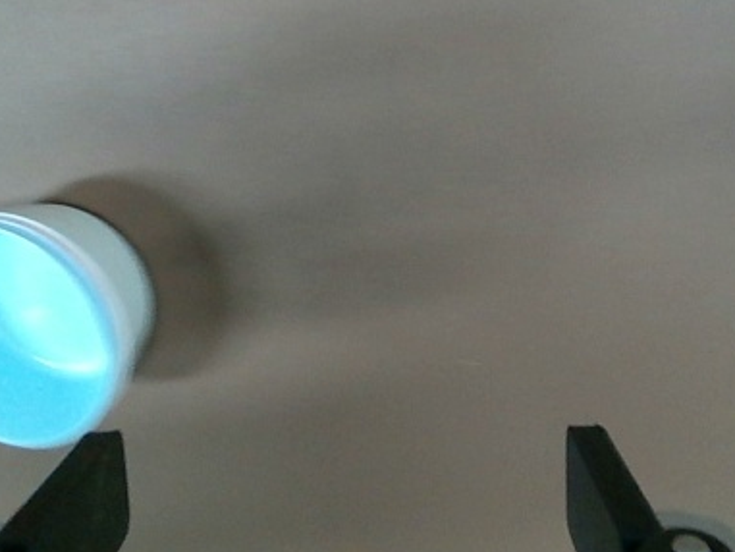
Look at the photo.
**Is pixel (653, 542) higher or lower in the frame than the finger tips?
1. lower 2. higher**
1

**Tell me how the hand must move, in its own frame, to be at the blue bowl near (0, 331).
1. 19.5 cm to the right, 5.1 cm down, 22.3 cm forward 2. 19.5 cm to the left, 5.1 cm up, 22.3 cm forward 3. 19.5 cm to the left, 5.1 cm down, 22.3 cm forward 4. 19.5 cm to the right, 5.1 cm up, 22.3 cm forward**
3

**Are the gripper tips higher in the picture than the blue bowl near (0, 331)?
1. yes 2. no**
2

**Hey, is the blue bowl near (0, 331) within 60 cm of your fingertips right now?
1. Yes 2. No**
1

